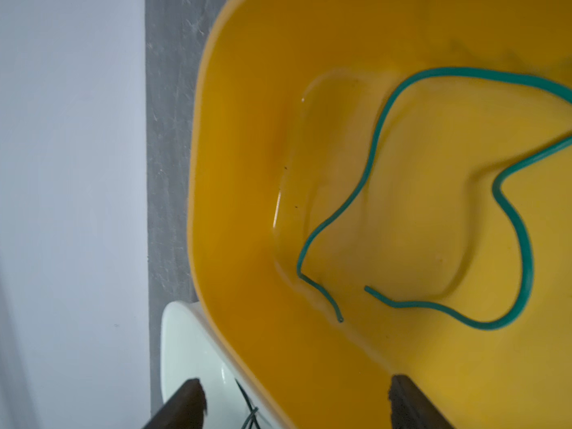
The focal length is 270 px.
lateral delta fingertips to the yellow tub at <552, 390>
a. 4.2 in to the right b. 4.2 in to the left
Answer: a. 4.2 in to the right
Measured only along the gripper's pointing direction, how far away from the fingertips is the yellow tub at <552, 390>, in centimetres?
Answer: 1.0 cm
